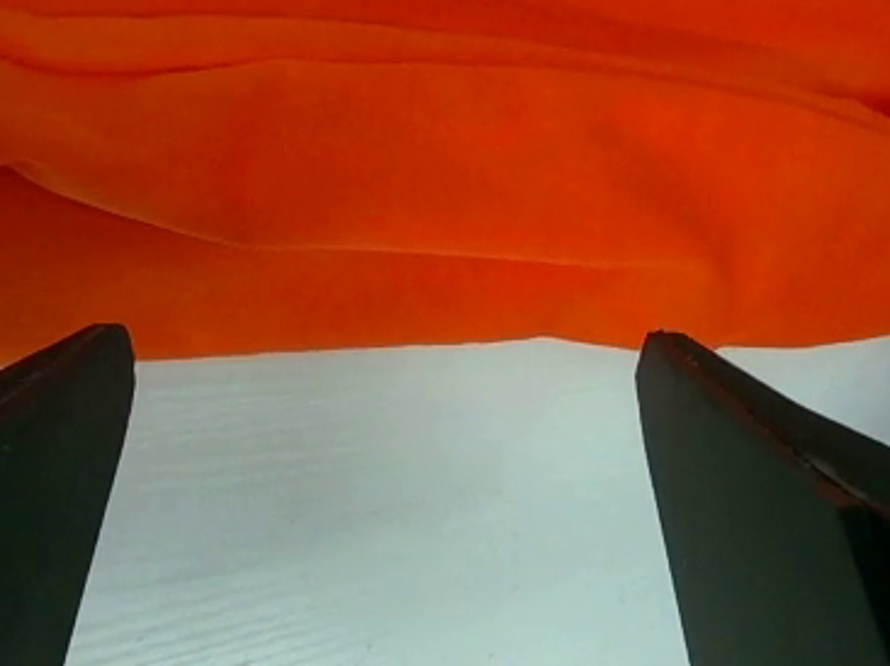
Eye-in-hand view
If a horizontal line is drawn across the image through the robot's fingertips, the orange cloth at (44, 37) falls above it.
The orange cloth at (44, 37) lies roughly 0.087 meters from the fingertips.
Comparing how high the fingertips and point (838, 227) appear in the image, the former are lower.
